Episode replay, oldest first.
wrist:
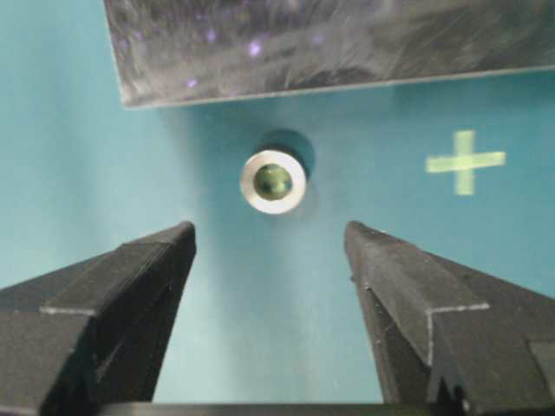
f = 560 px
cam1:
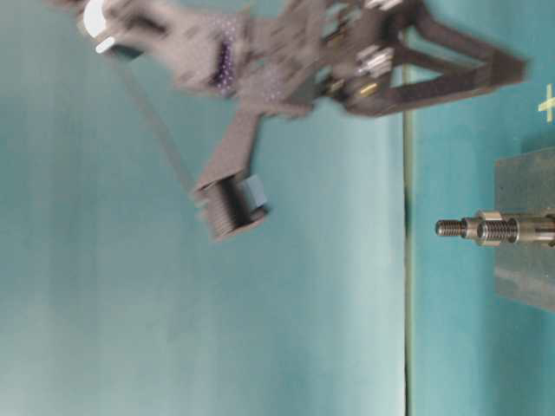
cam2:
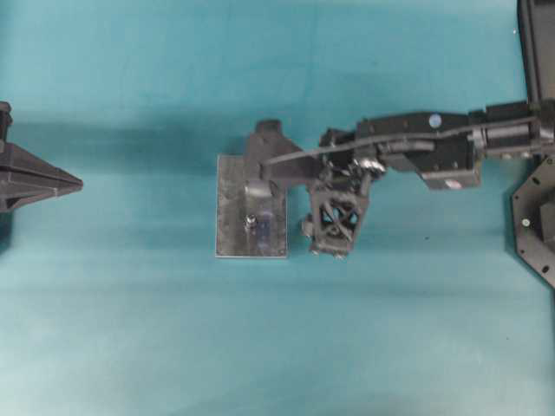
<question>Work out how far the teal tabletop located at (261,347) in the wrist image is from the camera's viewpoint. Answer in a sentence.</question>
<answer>The estimated depth of the teal tabletop located at (261,347) in the wrist image from the camera is 24.9 centimeters.</answer>
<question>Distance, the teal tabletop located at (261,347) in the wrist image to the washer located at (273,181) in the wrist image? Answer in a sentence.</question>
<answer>The distance of the teal tabletop located at (261,347) in the wrist image from the washer located at (273,181) in the wrist image is about 7.8 centimeters.</answer>
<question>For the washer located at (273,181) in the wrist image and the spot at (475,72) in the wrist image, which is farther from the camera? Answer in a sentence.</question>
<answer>Of the washer located at (273,181) in the wrist image and the spot at (475,72) in the wrist image, the camera is farther from the washer located at (273,181) in the wrist image.</answer>
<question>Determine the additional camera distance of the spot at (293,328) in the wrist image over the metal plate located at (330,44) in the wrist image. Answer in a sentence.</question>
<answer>Behind the metal plate located at (330,44) in the wrist image, at a greater camera distance, sits the spot at (293,328) in the wrist image, by 6.7 centimeters.</answer>
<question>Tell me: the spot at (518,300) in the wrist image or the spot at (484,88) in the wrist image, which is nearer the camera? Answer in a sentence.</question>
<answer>Weighing the spot at (518,300) in the wrist image against the spot at (484,88) in the wrist image for camera distance, the nearer is the spot at (518,300) in the wrist image.</answer>
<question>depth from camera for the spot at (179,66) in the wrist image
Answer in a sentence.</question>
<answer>The spot at (179,66) in the wrist image lies at roughly 18.4 centimeters from the camera.</answer>
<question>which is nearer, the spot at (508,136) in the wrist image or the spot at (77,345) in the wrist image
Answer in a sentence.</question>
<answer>From the camera's viewpoint, the closer of the spot at (508,136) in the wrist image and the spot at (77,345) in the wrist image is the spot at (77,345) in the wrist image.</answer>
